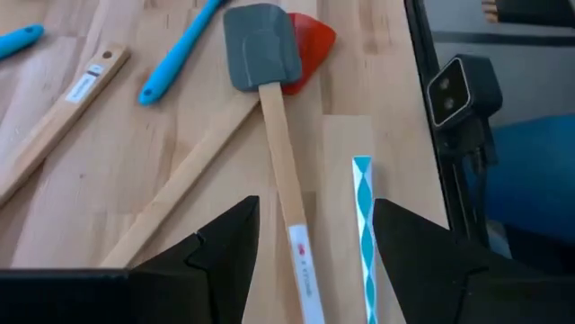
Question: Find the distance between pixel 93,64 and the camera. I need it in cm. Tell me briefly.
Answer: Maybe 25.5cm.

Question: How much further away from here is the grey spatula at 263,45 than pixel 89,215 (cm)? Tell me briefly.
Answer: Around 3.9cm deeper.

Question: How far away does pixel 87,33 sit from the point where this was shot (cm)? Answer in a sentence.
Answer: I'd estimate 27.7cm.

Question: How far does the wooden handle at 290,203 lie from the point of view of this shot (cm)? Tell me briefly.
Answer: Close to 21.9cm.

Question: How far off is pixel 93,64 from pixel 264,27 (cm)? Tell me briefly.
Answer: Around 15.5cm, point to point.

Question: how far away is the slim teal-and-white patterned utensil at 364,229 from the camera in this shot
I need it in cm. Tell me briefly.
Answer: Roughly 21.0cm.

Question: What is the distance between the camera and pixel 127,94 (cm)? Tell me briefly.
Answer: Roughly 25.4cm.

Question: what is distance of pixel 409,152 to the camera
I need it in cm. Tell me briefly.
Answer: Depth: 24.6cm.

